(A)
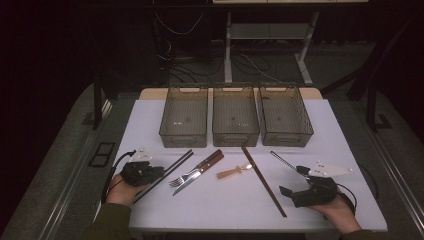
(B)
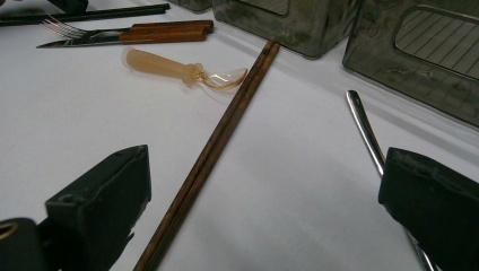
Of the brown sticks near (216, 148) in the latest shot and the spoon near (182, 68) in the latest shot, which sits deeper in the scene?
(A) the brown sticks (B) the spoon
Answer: (B)
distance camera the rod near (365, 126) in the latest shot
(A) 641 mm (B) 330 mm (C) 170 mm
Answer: (C)
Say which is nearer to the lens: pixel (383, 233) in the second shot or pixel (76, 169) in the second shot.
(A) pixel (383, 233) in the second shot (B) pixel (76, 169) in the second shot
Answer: (A)
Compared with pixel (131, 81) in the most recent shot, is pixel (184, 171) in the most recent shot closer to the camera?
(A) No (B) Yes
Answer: (B)
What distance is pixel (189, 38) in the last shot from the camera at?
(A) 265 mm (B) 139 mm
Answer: (A)
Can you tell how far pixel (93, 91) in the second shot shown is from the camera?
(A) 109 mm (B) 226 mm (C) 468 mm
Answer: (B)
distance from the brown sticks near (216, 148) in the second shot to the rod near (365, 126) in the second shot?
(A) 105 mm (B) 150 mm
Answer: (A)
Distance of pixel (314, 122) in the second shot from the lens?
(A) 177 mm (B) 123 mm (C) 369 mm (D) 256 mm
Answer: (A)
